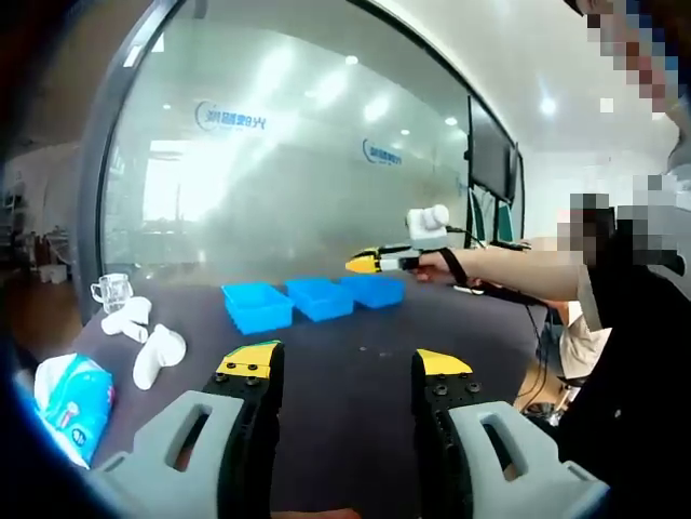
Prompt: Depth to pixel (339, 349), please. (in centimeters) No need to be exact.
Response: About 37 centimeters.

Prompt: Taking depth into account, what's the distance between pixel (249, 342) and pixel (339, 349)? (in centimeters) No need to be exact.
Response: About 16 centimeters.

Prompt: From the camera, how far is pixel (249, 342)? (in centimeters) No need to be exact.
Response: About 36 centimeters.

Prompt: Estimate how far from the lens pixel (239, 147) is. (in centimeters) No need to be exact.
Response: About 59 centimeters.

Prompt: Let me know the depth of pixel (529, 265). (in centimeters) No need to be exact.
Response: About 29 centimeters.

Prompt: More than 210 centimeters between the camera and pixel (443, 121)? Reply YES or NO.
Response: NO.

